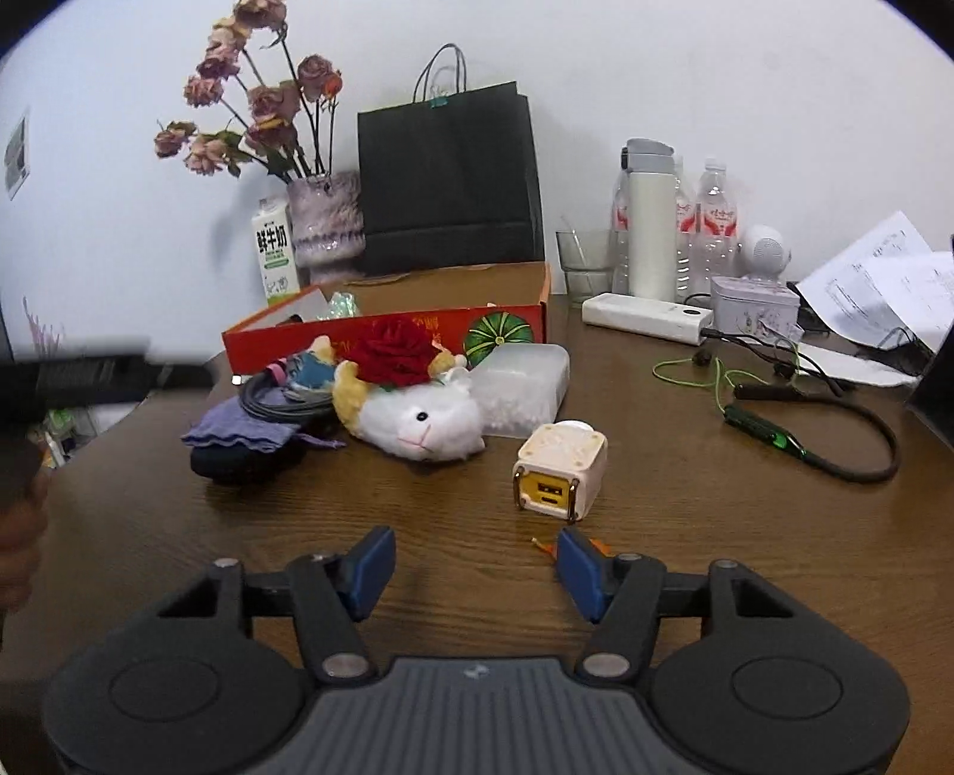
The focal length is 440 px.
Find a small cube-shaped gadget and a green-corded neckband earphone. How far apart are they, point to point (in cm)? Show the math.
Small cube-shaped gadget: at (561, 474), depth ~ 21.8 cm
Green-corded neckband earphone: at (757, 425), depth ~ 27.1 cm
Offset in the image plane ~ 15.9 cm
Depth offset = 27.1 - 21.8 = 5.3 cm
Distance = sqrt(offset in the image plane**2 + depth offset**2) = sqrt(15.9**2 + 5.3**2) = 16.8 cm
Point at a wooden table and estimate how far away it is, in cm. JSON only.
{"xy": [686, 537], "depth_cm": 20.7}
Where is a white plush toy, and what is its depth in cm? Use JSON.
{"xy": [427, 427], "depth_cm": 26.0}
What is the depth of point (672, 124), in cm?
50.9
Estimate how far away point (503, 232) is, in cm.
56.3
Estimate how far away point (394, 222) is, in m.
0.596
